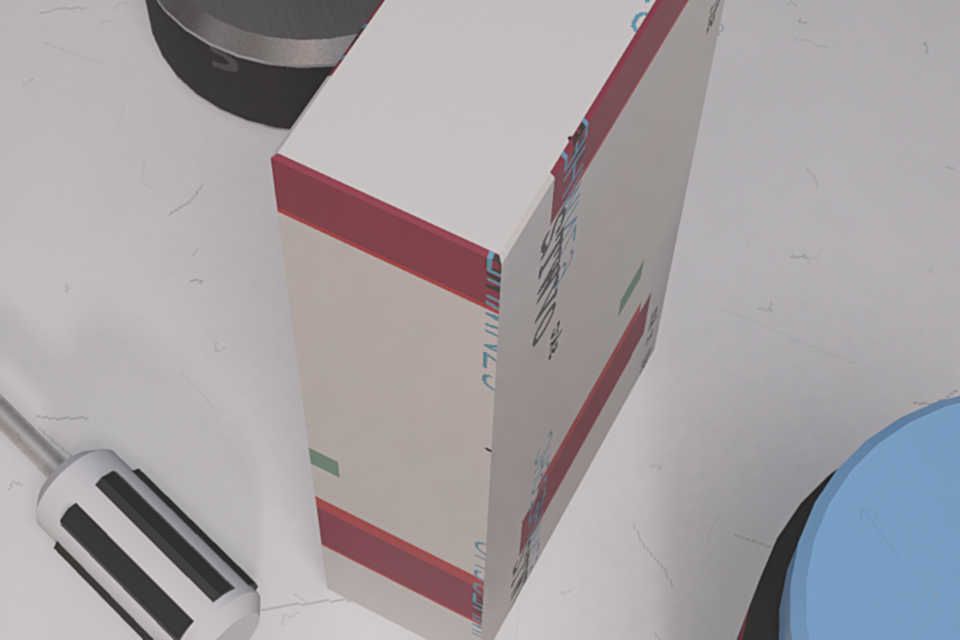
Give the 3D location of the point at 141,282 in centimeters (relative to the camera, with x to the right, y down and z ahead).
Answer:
(-7.9, -0.9, 45.2)

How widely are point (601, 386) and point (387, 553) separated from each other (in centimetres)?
5.6

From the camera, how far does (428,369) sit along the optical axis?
0.304 meters

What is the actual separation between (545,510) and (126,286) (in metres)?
0.119

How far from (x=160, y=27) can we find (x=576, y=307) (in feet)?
0.577

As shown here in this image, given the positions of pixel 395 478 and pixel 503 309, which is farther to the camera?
pixel 395 478

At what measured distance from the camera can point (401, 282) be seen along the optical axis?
11.21 inches

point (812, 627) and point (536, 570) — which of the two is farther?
point (536, 570)

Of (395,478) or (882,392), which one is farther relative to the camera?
(882,392)

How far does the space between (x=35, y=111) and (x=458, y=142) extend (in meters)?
0.228

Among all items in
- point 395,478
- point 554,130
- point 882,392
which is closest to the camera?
point 554,130

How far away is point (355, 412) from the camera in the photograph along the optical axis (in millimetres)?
331

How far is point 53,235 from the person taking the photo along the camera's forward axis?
458 mm

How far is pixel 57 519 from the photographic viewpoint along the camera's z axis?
0.402 meters

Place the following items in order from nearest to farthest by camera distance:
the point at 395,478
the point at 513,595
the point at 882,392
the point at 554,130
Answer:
1. the point at 554,130
2. the point at 395,478
3. the point at 513,595
4. the point at 882,392

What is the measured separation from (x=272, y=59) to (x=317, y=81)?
0.040 feet

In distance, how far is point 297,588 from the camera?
0.416 meters

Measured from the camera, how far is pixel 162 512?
0.403 m

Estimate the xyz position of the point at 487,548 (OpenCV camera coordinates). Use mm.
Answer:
(1, 42, 354)

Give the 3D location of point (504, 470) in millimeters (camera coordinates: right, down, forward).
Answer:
(4, 26, 336)

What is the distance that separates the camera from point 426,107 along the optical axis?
0.278 meters

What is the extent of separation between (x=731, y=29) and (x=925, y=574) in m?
0.232

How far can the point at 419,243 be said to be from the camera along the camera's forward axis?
0.894 feet
